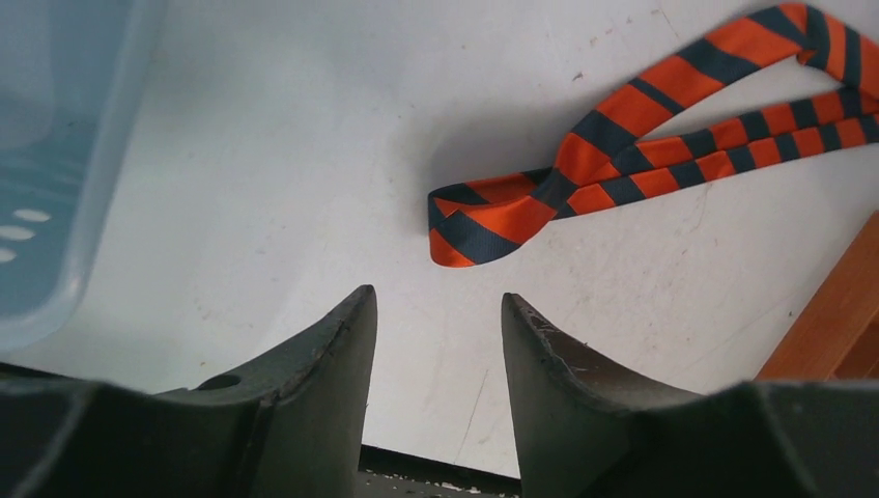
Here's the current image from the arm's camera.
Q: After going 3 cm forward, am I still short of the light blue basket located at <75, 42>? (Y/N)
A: Y
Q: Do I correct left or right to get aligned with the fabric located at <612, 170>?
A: Right
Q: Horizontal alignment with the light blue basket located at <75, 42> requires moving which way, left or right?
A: Left
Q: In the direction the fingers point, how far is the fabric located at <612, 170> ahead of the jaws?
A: 13.2 cm
